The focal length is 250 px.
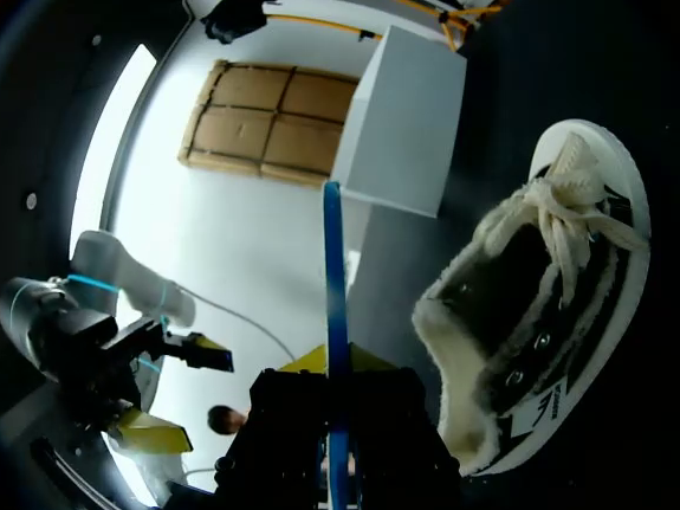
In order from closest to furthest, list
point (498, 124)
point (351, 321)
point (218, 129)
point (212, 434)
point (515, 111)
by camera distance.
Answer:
1. point (515, 111)
2. point (498, 124)
3. point (351, 321)
4. point (218, 129)
5. point (212, 434)

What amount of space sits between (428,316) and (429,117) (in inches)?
11.96

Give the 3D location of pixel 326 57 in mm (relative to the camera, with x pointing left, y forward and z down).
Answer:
(92, 1392, -1425)

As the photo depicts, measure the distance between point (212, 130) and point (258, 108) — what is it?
0.326 meters

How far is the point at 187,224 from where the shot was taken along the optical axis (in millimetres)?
1445

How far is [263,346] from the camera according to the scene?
1573mm

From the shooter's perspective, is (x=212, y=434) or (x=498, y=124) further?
(x=212, y=434)

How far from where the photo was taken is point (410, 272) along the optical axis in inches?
15.51

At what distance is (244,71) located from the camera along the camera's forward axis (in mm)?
1275

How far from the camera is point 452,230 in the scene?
0.300m

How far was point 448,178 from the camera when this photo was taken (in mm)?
327

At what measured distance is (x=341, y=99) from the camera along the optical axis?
1.347 meters

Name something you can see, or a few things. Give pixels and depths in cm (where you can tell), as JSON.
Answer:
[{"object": "laced shoe", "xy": [539, 318], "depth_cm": 7.1}, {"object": "insole", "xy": [334, 272]}]

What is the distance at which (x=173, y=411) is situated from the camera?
146.1cm

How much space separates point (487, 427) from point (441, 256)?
25.3 cm

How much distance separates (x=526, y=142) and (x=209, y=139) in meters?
1.628

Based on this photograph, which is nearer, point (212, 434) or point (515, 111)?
point (515, 111)

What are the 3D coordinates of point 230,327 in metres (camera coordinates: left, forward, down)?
(0.745, 1.534, 0.488)
